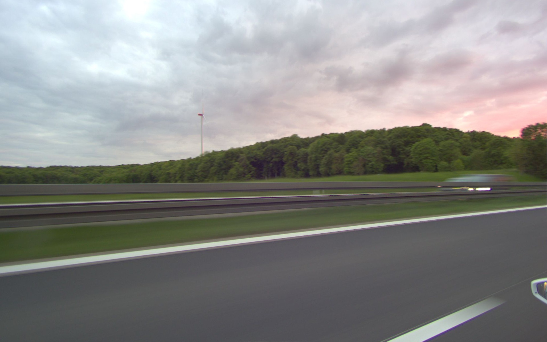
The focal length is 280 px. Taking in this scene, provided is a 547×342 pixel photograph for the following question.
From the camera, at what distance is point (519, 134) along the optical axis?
207ft

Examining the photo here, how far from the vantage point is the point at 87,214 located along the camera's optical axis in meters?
5.41

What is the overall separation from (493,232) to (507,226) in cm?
126

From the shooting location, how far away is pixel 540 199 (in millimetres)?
16009

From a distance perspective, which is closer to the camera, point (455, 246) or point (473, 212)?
point (455, 246)

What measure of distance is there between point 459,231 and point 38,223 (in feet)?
30.3

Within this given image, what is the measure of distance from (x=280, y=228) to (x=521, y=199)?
16.4 m

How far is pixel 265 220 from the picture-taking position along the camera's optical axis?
7780mm

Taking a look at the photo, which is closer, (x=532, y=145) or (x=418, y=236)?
(x=418, y=236)

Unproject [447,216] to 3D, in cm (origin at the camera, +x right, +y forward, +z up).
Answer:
(590, 963, -144)

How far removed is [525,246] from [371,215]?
375 centimetres

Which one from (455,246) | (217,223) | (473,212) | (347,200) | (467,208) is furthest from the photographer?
(467,208)

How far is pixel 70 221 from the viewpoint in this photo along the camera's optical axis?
515 cm

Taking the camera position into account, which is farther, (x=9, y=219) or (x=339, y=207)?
(x=339, y=207)

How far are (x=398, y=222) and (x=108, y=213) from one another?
24.7 ft

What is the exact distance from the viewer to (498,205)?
12.9m

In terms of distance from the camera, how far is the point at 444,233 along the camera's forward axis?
7083mm

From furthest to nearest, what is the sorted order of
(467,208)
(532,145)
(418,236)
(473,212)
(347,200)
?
(532,145) > (467,208) > (473,212) > (347,200) > (418,236)

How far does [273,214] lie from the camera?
857cm

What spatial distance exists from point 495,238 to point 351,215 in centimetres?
356

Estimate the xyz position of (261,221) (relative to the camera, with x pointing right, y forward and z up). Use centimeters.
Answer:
(-39, 763, -126)

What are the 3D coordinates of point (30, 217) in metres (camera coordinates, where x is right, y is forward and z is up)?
(-4.32, 4.95, -0.75)

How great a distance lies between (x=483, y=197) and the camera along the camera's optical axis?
586 inches
